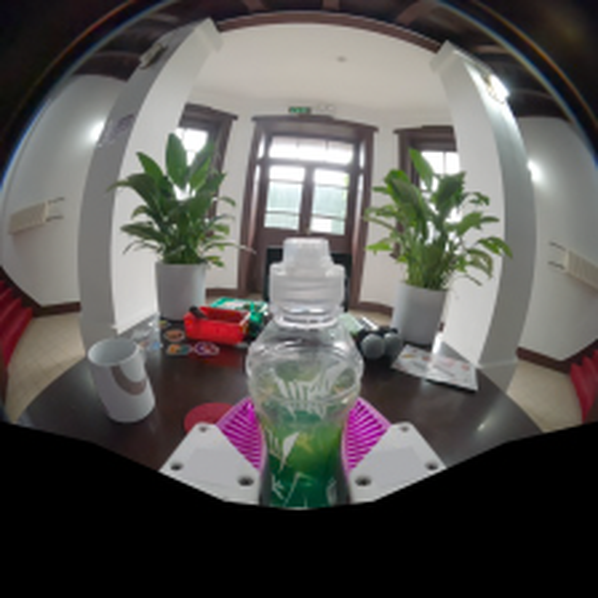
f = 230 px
[request] What is the distance between the dark worktop at column 161, row 407 and the spot at column 150, row 172, measured point to point?
[reply] 0.619 meters.
[request] Which object, the white cup at column 121, row 375 or the spot at column 481, row 209, has more distance to the camera?
[reply] The spot at column 481, row 209.
[request] From the camera's point of view, is the wooden door at column 308, row 188 or the spot at column 150, row 172 farther away?
[reply] The wooden door at column 308, row 188.
[request] Camera distance of the dark worktop at column 161, row 407?
[reply] 0.258 meters.
[request] Would you say the spot at column 468, row 359 is behind the spot at column 401, row 164, depth-wise, from the camera's view?
[reply] No.
[request] I need to know which of the spot at column 329, row 377 and the spot at column 305, row 142 is farther from the camera.
[reply] The spot at column 305, row 142.
